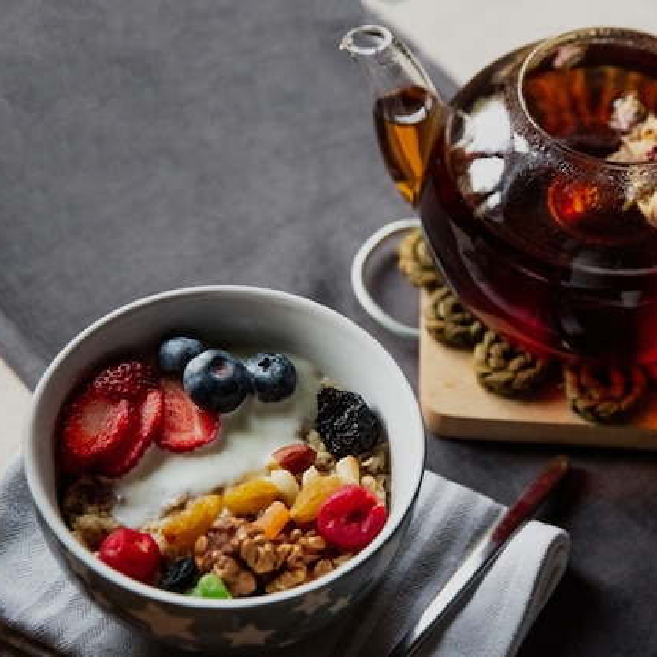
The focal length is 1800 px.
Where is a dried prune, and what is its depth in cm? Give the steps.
Position in the image: (345, 423)
Endpoints: (320, 389), (367, 449)
Size in the image = sqrt((367 - 320)^2 + (449 - 389)^2) = 76 px
Actual size: about 2.7 cm
Distance = focal length * actual size / size in the image = 1800 * 2.7 / 76 = 63.9 cm
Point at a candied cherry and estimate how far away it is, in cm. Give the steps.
Position in the image: (352, 517)
Endpoints: (322, 533), (380, 503)
Size in the image = sqrt((380 - 322)^2 + (533 - 503)^2) = 65 px
Actual size: about 2.2 cm
Distance = focal length * actual size / size in the image = 1800 * 2.2 / 65 = 60.9 cm
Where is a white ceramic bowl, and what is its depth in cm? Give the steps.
Position in the image: (232, 330)
Endpoints: (178, 645), (276, 292)
Size in the image = sqrt((276 - 178)^2 + (645 - 292)^2) = 366 px
Actual size: about 12.8 cm
Distance = focal length * actual size / size in the image = 1800 * 12.8 / 366 = 63.0 cm
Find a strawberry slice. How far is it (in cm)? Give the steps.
Position in the image: (93, 429)
Endpoints: (63, 467), (120, 399)
Size in the image = sqrt((120 - 63)^2 + (467 - 399)^2) = 89 px
Actual size: about 3.1 cm
Distance = focal length * actual size / size in the image = 1800 * 3.1 / 89 = 62.7 cm
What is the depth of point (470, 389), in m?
0.723
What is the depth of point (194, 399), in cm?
63.5
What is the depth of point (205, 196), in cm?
79.1
